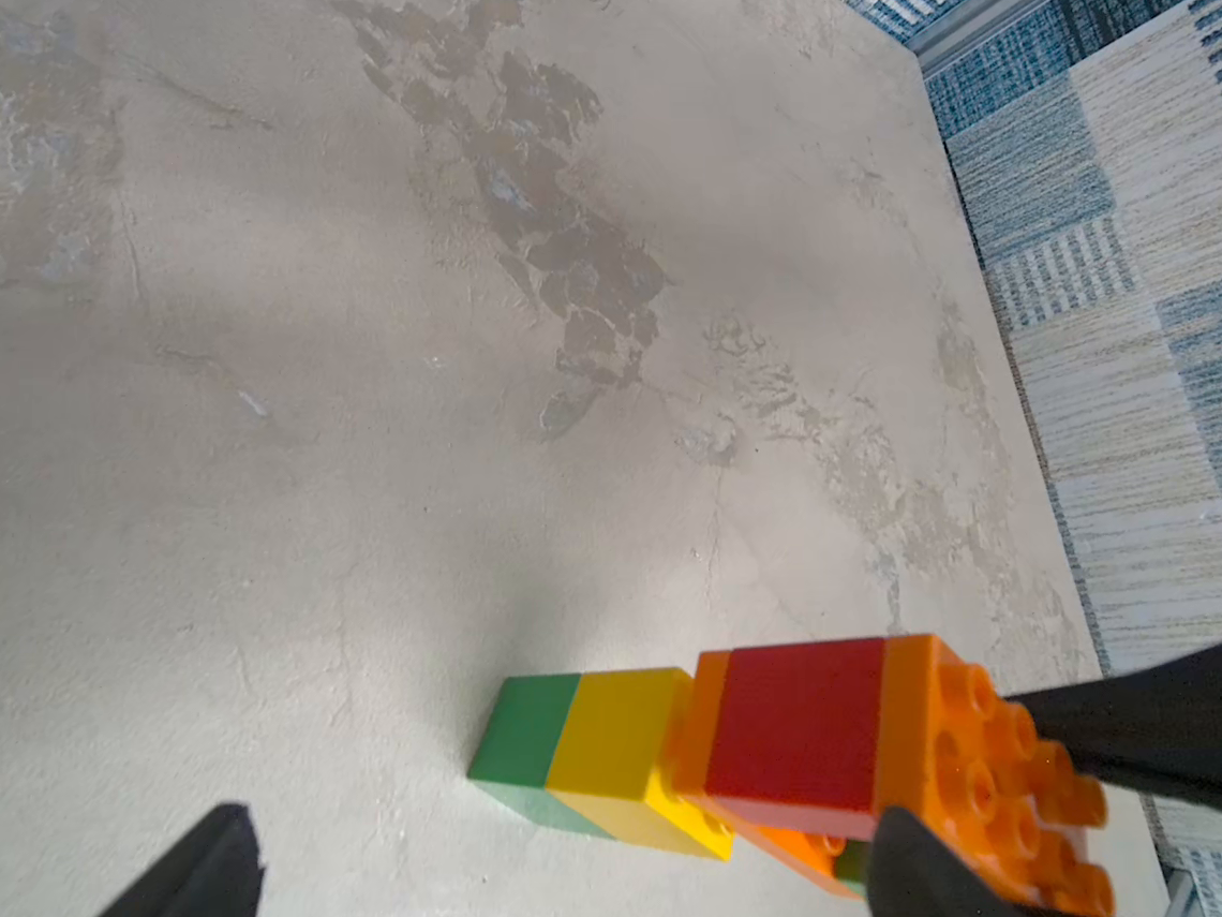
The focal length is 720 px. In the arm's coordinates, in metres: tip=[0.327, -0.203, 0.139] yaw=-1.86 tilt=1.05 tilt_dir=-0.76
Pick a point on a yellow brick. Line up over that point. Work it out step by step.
Yellow brick: at (627, 712)
Spot straight below the gripper: (275, 813)
Gap right in the picture: about 0.064 m
Gap up in the picture: about 0.022 m
Picture right, in the arm's axes = (cos(yaw), sin(yaw)) = (cos(-1.86), sin(-1.86)) = (-0.285, -0.958)
Picture up, in the arm's axes = (-sin(yaw), cos(yaw)) = (0.958, -0.285)
Move = gap right * picture right + gap up * picture up = 0.064 * (-0.285, -0.958) + 0.022 * (0.958, -0.285) = (0.003, -0.068) m
Goal = tip + move = (0.327, -0.203) + (0.003, -0.068) = (0.330, -0.271) m
Length of the move = sqrt(0.003^2 + (-0.068)^2) = 0.068 m
Lined up before moving (within 0.02 m)? 0.068 >= 0.02, so no
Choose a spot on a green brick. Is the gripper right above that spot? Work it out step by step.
Green brick: at (512, 757)
Spot straight below the gripper: (275, 813)
Gap right in the picture: about 0.059 m
Gap up in the picture: about 0.013 m
Picture right, in the arm's axes = (cos(yaw), sin(yaw)) = (cos(-1.86), sin(-1.86)) = (-0.285, -0.958)
Picture up, in the arm's axes = (-sin(yaw), cos(yaw)) = (0.958, -0.285)
Move = gap right * picture right + gap up * picture up = 0.059 * (-0.285, -0.958) + 0.013 * (0.958, -0.285) = (-0.004, -0.060) m
Goal = tip + move = (0.327, -0.203) + (-0.004, -0.060) = (0.323, -0.263) m
Length of the move = sqrt((-0.004)^2 + (-0.060)^2) = 0.060 m
Lined up (within 0.02 m)? 0.060 >= 0.02, so no
